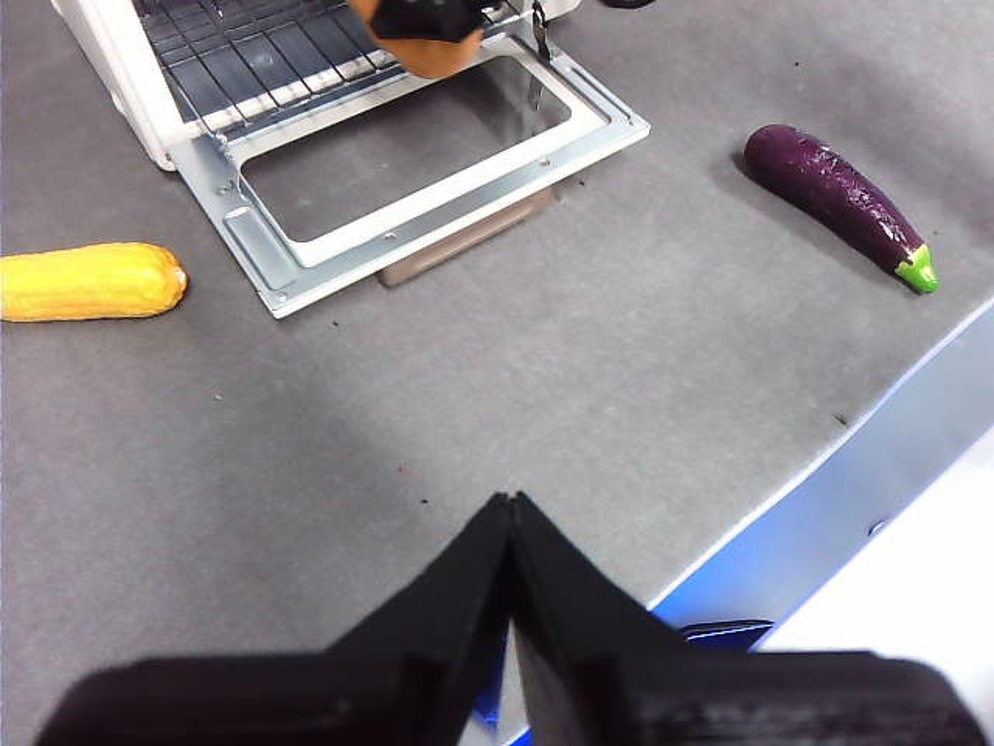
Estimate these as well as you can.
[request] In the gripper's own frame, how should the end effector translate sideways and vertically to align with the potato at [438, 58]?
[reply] 4.1 centimetres left and 9.9 centimetres up.
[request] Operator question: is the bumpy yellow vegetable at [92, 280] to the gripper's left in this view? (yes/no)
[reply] Yes.
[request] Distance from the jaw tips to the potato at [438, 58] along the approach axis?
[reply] About 34.0 centimetres.
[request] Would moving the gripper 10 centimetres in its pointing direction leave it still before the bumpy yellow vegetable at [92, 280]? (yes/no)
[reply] Yes.
